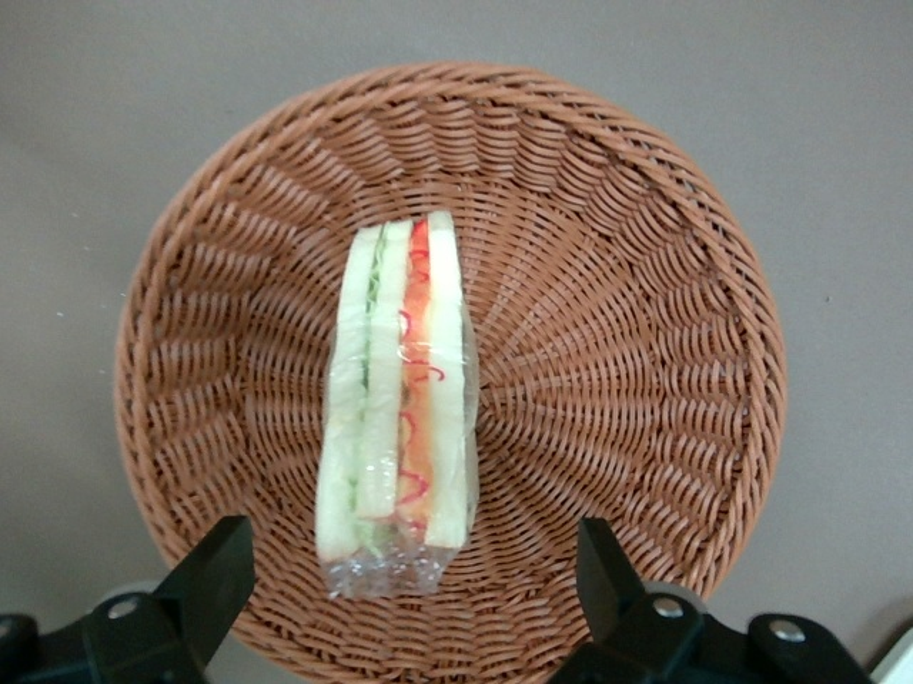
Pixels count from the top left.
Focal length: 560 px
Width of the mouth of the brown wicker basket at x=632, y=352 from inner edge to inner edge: 0.266 meters
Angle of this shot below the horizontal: 82°
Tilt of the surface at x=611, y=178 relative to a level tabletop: 64°
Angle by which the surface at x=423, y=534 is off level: 13°
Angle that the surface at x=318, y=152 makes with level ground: 61°
